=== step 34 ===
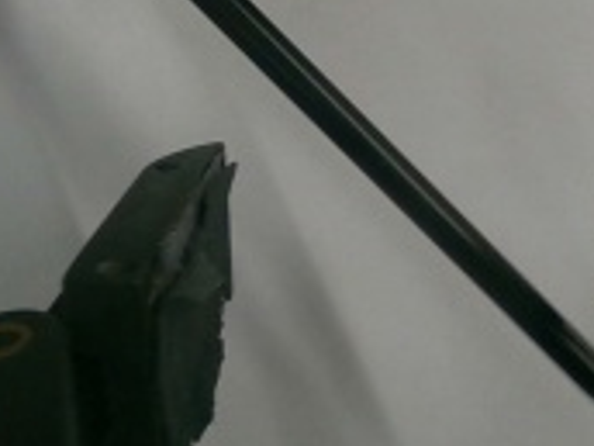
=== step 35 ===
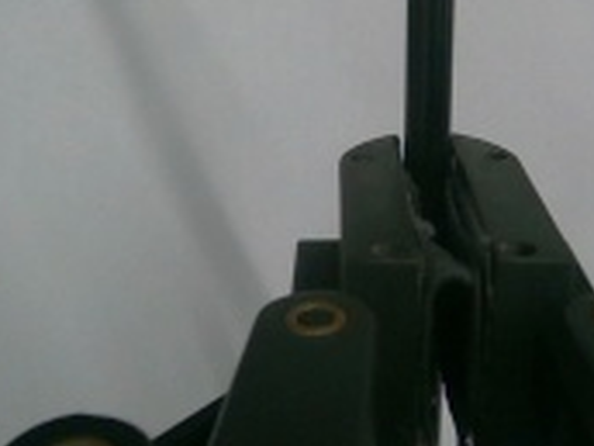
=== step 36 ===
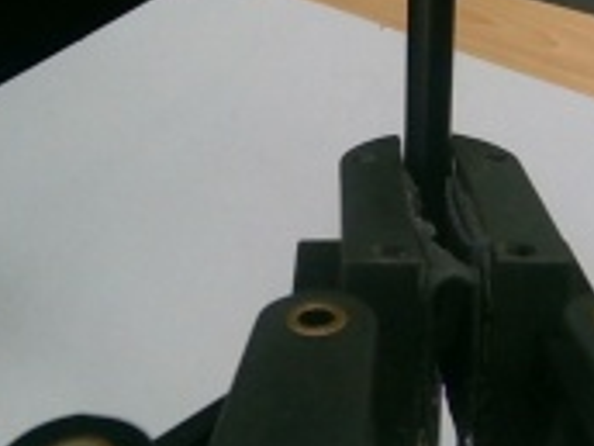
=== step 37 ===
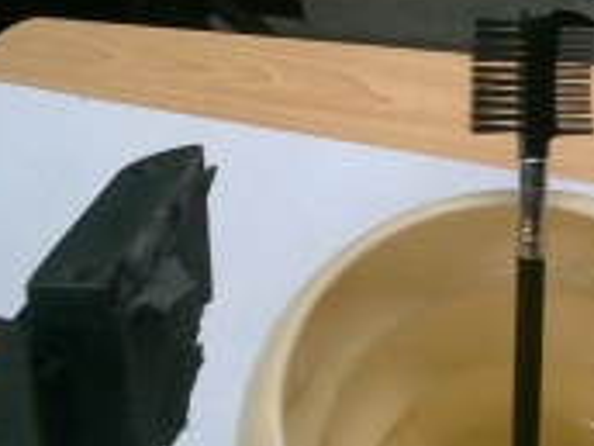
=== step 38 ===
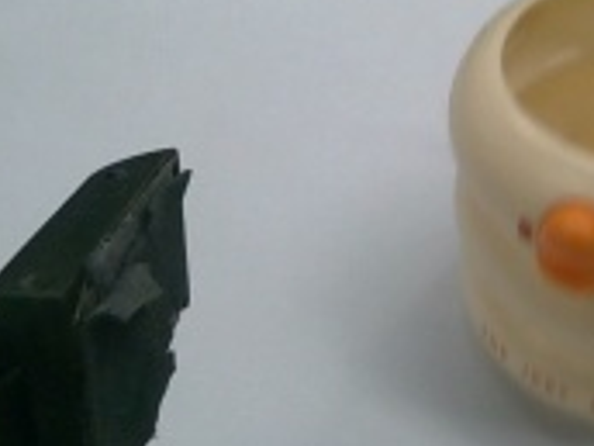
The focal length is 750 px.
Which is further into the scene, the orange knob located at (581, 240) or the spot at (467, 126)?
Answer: The spot at (467, 126).
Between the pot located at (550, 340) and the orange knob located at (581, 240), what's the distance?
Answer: 0.049 m.
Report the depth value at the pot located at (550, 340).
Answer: 0.194 m.
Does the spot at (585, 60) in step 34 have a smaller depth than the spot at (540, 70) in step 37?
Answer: No.
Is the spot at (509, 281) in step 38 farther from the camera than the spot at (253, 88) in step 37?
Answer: No.
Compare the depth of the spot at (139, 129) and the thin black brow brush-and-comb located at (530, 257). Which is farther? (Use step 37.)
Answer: The spot at (139, 129).
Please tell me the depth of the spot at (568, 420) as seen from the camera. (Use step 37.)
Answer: 0.200 m.
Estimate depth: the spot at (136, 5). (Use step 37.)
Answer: 1.425 m.
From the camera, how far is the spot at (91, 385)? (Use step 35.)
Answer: 0.156 m.
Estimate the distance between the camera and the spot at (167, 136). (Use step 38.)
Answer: 0.342 m.
